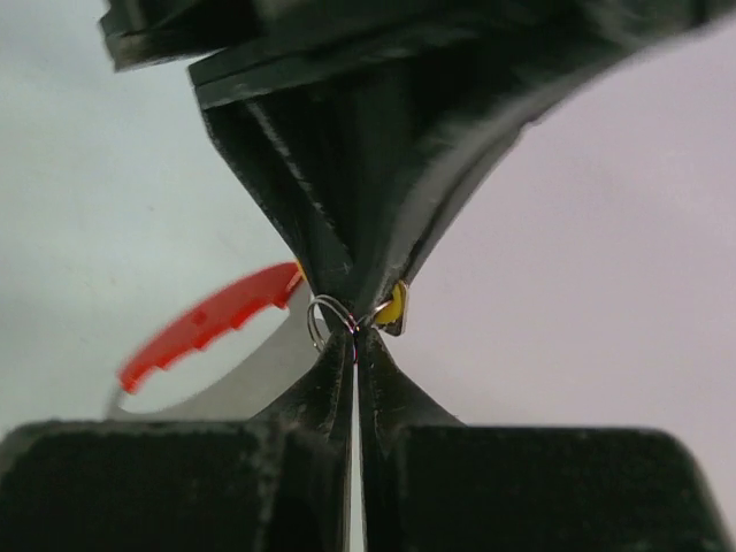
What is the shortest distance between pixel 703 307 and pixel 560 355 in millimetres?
158

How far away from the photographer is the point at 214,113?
115 mm

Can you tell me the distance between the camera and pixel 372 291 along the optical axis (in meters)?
0.13

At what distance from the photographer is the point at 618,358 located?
57.3 centimetres

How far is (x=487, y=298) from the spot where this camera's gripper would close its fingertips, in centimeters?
52.4

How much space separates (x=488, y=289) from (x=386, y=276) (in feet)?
1.79

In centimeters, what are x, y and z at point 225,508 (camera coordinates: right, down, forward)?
(-0.9, 1.5, 3.1)

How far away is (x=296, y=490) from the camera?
0.119 ft

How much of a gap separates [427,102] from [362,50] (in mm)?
13

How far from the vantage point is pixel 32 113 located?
40.4 cm

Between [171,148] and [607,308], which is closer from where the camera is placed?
[171,148]

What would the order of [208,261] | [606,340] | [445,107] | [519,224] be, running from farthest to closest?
1. [519,224]
2. [606,340]
3. [208,261]
4. [445,107]

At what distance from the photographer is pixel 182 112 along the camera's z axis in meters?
0.58

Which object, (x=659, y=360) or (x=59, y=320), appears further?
(x=659, y=360)

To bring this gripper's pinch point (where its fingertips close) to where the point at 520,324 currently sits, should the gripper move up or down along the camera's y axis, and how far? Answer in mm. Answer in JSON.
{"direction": "down", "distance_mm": 44}

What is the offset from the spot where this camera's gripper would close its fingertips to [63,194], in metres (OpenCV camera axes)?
(-0.251, -0.086, 0.256)

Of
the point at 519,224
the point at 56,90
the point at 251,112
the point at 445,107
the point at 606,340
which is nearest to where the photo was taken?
the point at 445,107

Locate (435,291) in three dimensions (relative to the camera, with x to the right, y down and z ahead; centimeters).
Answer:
(9.2, 2.1, 68.2)

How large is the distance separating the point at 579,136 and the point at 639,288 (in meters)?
0.20

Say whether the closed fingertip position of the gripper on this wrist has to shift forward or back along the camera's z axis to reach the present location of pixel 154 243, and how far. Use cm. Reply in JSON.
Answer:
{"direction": "forward", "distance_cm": 32.7}

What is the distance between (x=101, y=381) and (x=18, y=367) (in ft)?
0.20

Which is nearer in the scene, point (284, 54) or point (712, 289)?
point (284, 54)

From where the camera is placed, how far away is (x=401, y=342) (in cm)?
69.3

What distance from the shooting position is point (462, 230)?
677 millimetres

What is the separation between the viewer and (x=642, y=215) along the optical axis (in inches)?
23.01

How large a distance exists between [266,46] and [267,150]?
38 mm

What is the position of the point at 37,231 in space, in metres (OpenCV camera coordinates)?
(-0.256, -0.034, 0.374)
